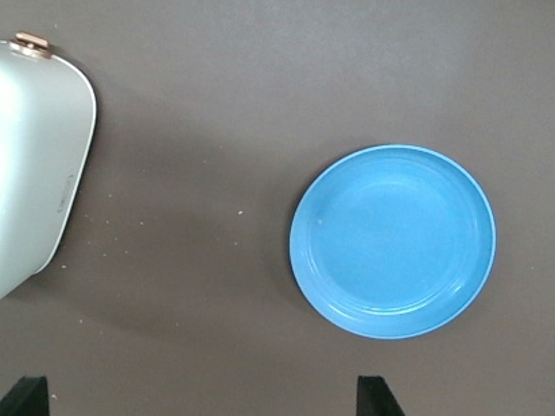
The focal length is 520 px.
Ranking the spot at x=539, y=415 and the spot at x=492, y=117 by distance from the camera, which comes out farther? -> spot at x=539, y=415
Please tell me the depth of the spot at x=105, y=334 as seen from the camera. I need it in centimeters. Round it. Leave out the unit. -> 57
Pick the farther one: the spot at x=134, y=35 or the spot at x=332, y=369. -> spot at x=332, y=369
